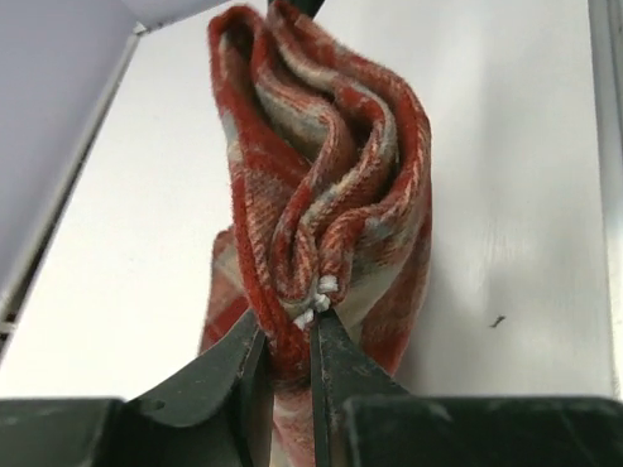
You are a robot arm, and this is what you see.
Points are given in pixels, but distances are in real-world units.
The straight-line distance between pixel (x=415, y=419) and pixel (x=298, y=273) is 96 mm.
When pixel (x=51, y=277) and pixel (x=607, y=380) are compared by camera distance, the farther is pixel (x=51, y=277).
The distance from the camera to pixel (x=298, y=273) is 128 mm.
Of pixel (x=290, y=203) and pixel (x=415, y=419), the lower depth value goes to pixel (x=415, y=419).
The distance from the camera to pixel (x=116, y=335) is 512 mm.
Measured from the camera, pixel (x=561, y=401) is 34 mm away.
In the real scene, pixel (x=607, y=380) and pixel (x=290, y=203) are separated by 269 mm, point to point.
